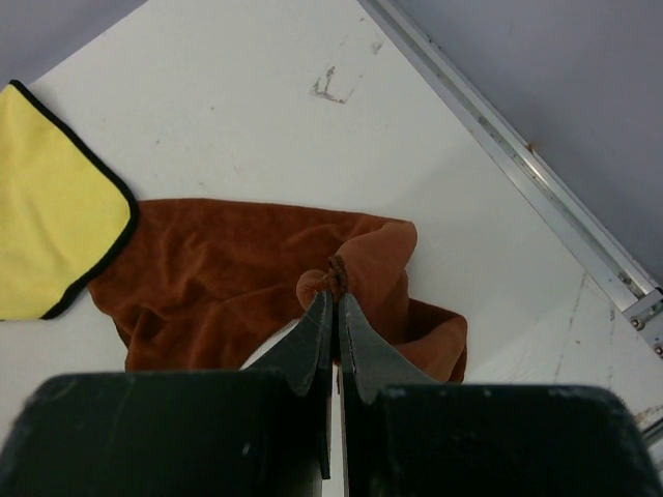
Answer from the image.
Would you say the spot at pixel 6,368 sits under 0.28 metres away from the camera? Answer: No
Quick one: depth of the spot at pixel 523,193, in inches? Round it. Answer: Estimated at 16 inches.
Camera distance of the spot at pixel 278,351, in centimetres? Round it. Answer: I'd estimate 9 centimetres.
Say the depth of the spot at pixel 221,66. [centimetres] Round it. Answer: Roughly 48 centimetres from the viewpoint.
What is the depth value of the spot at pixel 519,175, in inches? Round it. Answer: Depth: 16 inches.
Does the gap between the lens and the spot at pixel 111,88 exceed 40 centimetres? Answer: Yes
